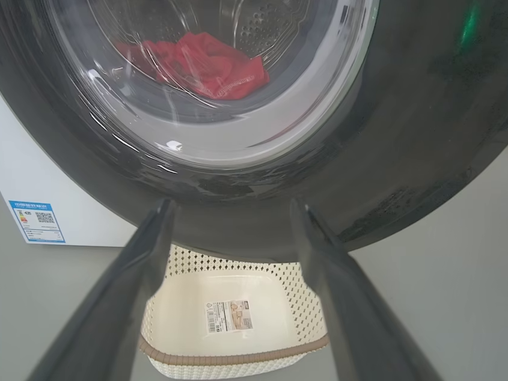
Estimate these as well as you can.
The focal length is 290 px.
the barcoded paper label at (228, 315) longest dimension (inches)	3.2
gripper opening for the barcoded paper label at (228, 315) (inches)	2.0
